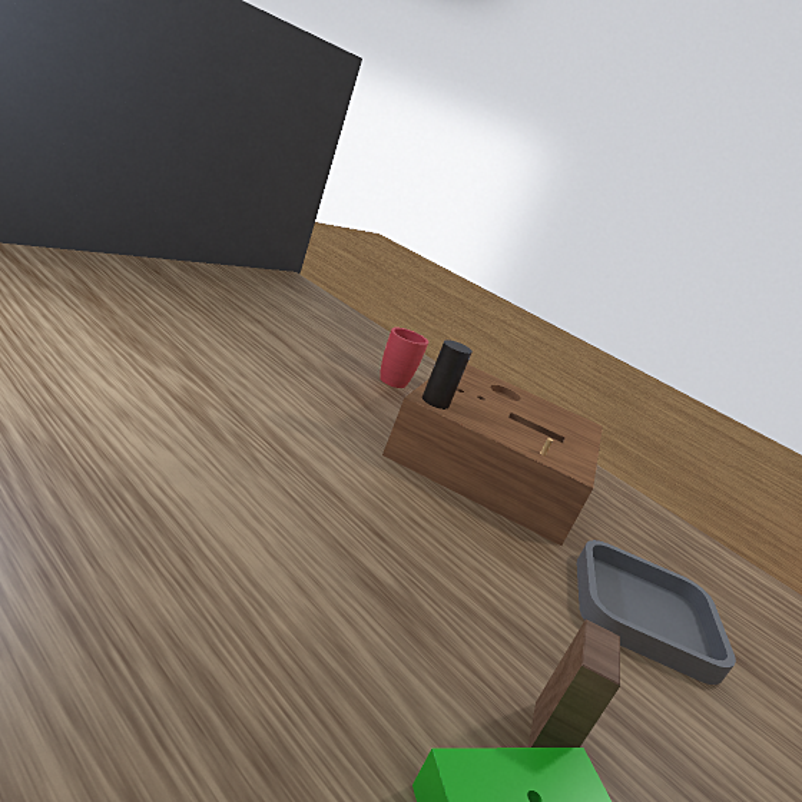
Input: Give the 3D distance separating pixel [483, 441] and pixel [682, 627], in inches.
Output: Approx. 9.5 inches
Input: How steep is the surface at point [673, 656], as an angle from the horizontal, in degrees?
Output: Approx. 89 deg
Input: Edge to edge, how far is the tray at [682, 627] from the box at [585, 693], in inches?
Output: Approx. 4.4 inches
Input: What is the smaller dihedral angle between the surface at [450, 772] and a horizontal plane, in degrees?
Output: Approx. 0 deg
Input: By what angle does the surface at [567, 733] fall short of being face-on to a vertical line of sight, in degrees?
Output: Approx. 90 deg
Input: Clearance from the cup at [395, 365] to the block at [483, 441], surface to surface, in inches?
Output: Approx. 1.7 inches
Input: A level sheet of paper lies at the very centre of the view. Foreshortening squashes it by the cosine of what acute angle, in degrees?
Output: Approx. 68 deg
